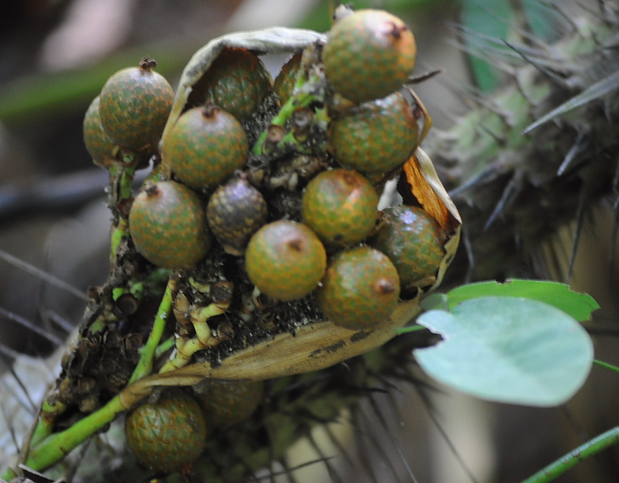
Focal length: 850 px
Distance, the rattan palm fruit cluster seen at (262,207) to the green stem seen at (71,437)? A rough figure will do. about 0.09 m
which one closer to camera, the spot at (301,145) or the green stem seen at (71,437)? the spot at (301,145)
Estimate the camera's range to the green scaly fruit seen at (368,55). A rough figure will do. about 0.17 m
